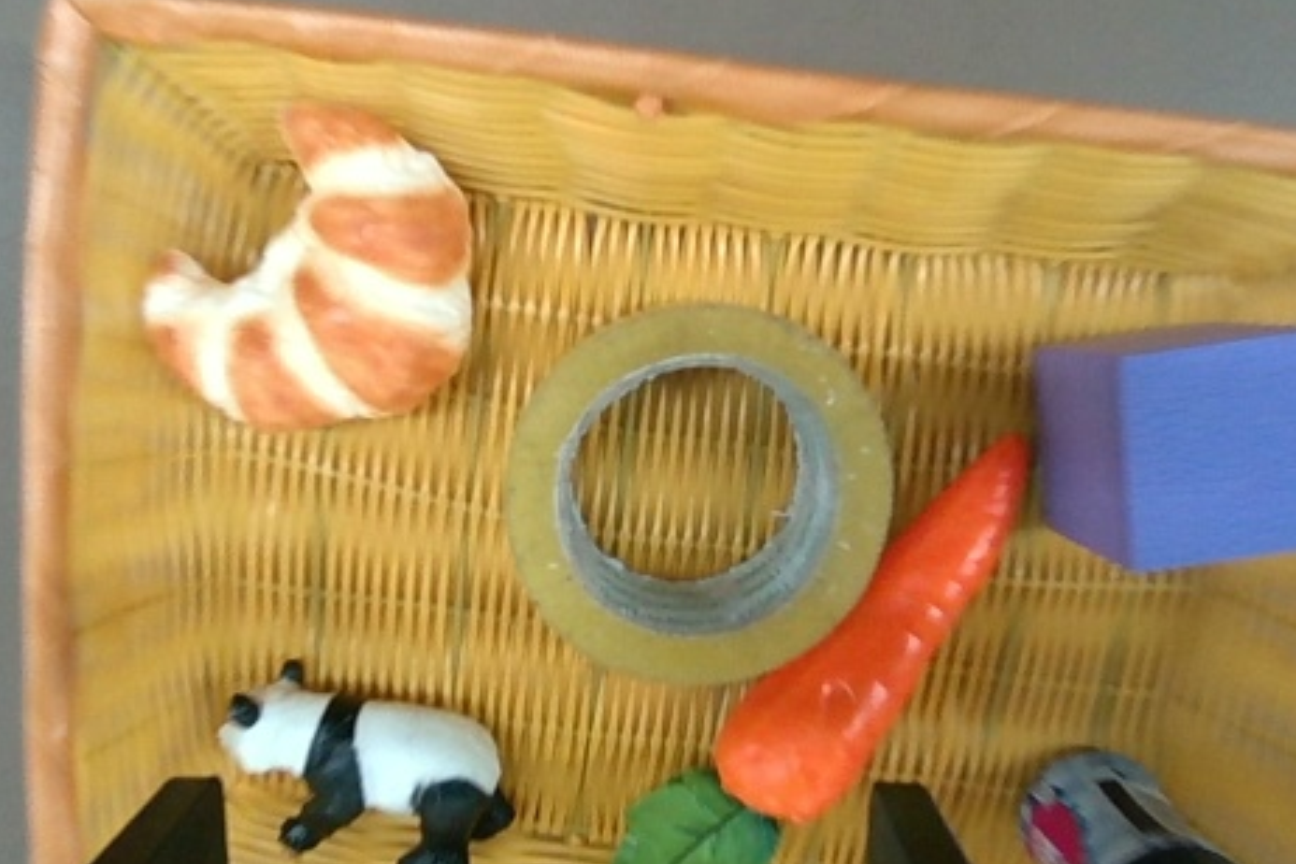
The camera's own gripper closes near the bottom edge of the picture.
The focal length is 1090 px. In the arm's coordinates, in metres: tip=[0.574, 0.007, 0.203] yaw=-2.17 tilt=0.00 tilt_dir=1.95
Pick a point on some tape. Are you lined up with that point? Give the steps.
Tape: pixel (542, 486)
Spot straight below the gripper: (581, 604)
Gap right in the image ≈ -0.010 m
Gap up in the image ≈ 0.034 m
Image right, in the arm's axes = (cos(yaw), sin(yaw)) = (cos(-2.17), sin(-2.17)) = (-0.564, -0.826)
Image up, in the arm's axes = (-sin(yaw), cos(yaw)) = (0.826, -0.564)
Move = gap right × image right + gap up × image up = -0.010 × (-0.564, -0.826) + 0.034 × (0.826, -0.564) = (0.034, -0.011) m
Target = tip + move = (0.574, 0.007) + (0.034, -0.011) = (0.608, -0.004) m
Length of the move = √(0.034² + (-0.011)²) = 0.036 m
Lined up (within 0.02 m)? 0.036 ≥ 0.02, so no
